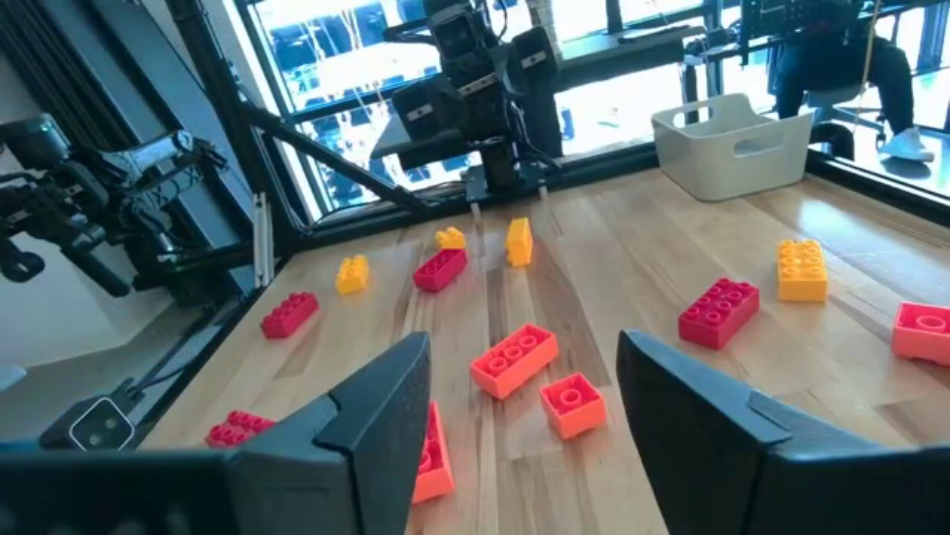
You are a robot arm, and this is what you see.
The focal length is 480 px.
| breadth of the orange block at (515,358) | 1.4 inches |
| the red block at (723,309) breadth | 1.4 inches |
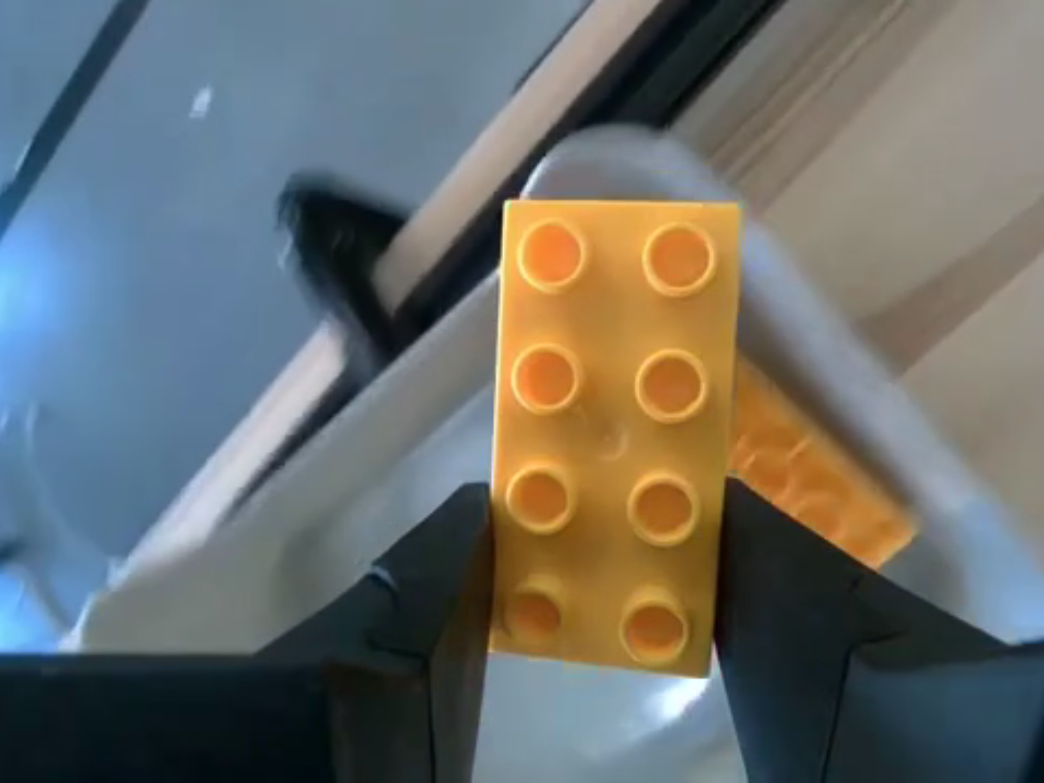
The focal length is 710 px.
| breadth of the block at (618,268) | 1.2 inches |
